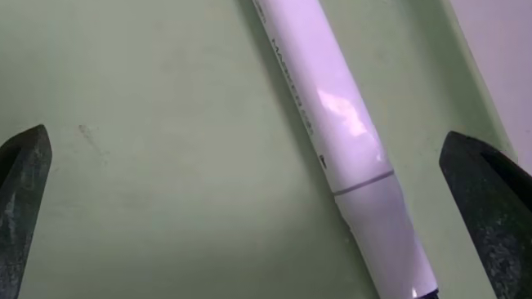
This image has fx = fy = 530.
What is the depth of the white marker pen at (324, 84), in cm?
14.3
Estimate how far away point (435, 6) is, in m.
0.159
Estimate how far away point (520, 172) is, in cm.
10.0
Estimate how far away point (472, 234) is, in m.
0.109
